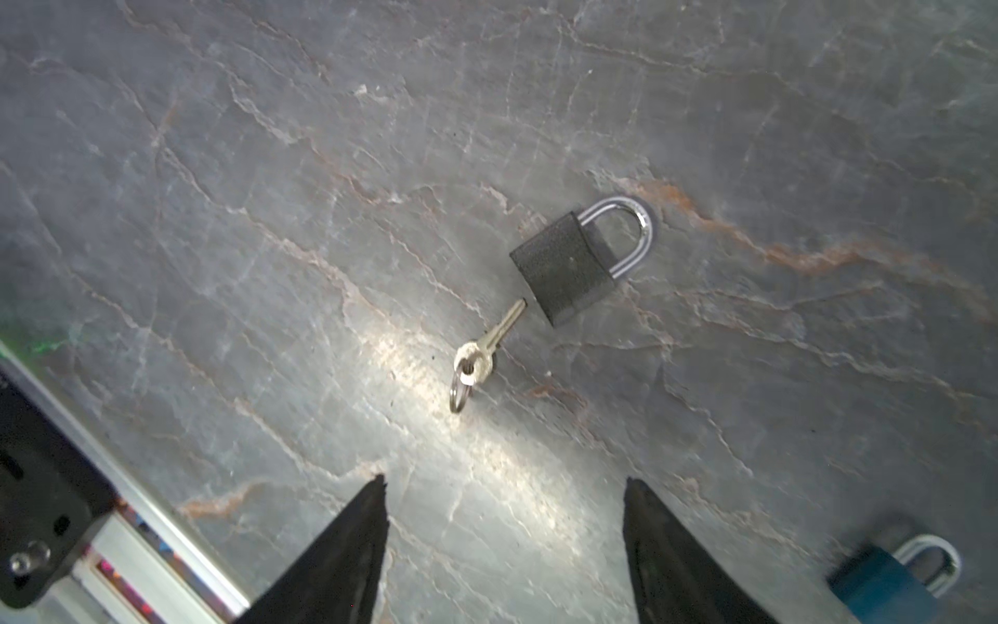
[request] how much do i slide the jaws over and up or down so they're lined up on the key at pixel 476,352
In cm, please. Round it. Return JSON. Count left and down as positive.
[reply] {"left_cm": 1, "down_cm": 0}
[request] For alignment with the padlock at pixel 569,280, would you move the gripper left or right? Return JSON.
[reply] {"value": "right"}
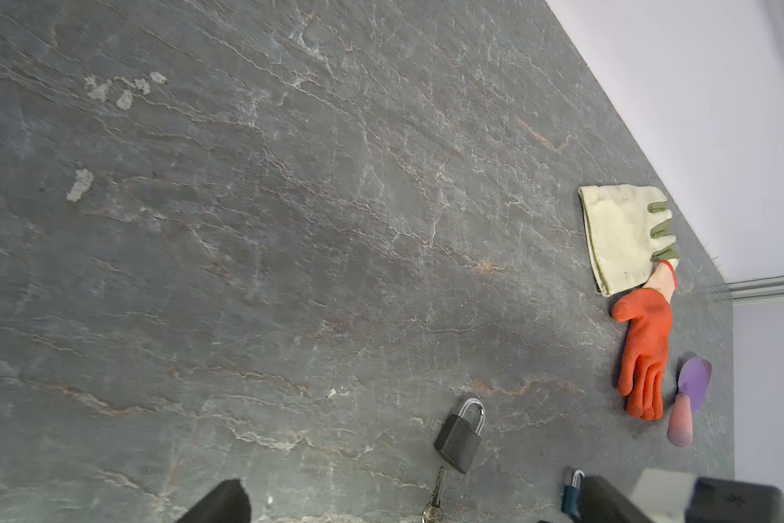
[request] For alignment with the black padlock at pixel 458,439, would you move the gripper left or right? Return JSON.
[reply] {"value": "right"}
